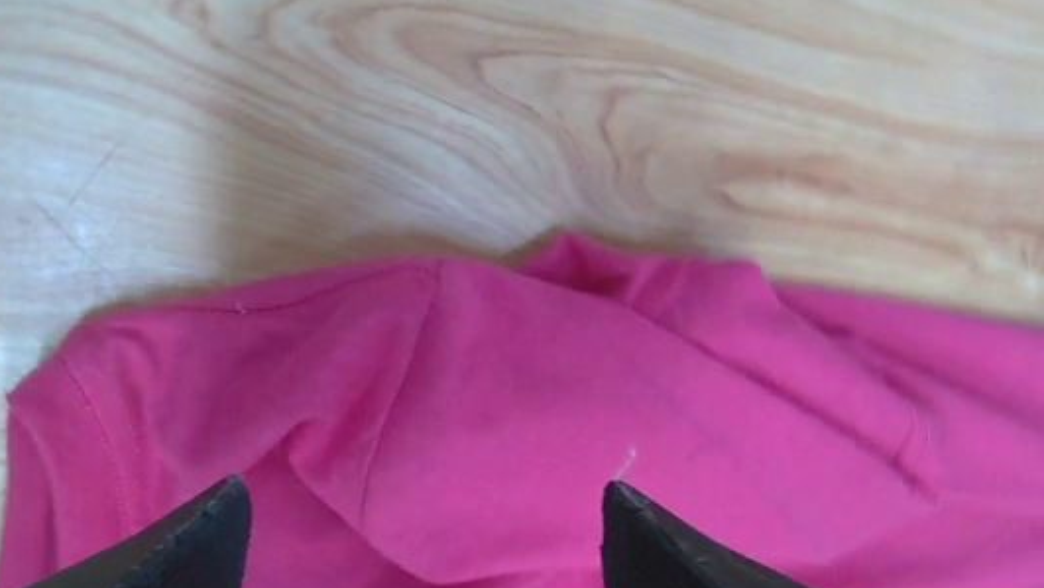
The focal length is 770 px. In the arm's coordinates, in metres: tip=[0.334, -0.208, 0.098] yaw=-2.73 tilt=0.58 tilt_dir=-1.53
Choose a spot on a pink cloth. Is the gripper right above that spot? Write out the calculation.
Pink cloth: pixel (425, 417)
Spot straight below the gripper: (379, 417)
Error right in the picture ≈ 0.013 m
Error up in the picture ≈ -0.001 m
Picture right, in the arm's axes = (cos(yaw), sin(yaw)) = (cos(-2.73), sin(-2.73)) = (-0.916, -0.400)
Picture up, in the arm's axes = (-sin(yaw), cos(yaw)) = (0.400, -0.916)
Move = error right * picture right + error up * picture up = 0.013 * (-0.916, -0.400) + (-0.001) * (0.400, -0.916) = (-0.012, -0.004) m
Goal = tip + move = (0.334, -0.208) + (-0.012, -0.004) = (0.322, -0.212) m
Length of the move = sqrt((-0.012)^2 + (-0.004)^2) = 0.013 m
Lined up (within 0.02 m)? 0.013 < 0.02, so yes
